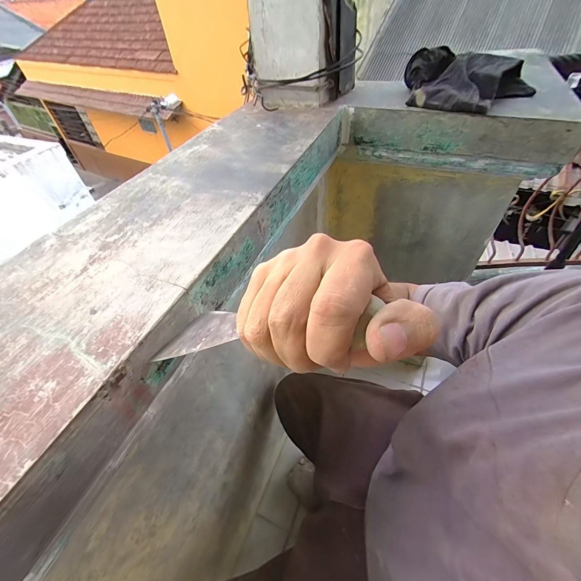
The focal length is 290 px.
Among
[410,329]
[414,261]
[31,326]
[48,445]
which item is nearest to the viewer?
[410,329]

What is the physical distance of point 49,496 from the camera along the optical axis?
195 mm

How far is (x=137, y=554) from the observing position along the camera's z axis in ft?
1.224

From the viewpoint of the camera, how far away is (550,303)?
23.2cm

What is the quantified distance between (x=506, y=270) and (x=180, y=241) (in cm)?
166.2

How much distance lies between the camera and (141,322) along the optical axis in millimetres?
247

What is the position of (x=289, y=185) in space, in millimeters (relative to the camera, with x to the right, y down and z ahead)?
(-2, -160, 440)

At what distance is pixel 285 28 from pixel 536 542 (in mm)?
737

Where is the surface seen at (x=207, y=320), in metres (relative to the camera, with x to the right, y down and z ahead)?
(-0.074, 0.027, 0.258)

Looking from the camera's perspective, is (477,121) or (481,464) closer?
(481,464)

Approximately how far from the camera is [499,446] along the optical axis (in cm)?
20.6

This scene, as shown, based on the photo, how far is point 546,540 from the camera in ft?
0.519

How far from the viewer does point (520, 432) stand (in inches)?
7.89

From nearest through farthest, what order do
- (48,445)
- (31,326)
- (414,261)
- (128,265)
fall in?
(48,445) < (31,326) < (128,265) < (414,261)

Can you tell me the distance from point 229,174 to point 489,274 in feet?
4.881

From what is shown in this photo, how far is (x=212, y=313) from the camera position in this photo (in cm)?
26.8

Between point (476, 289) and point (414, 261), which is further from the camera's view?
point (414, 261)

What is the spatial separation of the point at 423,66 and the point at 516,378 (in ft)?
2.252

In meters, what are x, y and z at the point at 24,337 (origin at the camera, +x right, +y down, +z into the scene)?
(-0.226, 0.040, 0.246)

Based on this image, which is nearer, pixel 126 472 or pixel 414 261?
pixel 126 472

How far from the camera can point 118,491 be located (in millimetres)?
318

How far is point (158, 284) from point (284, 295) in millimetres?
188

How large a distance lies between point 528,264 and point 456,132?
48.90 inches
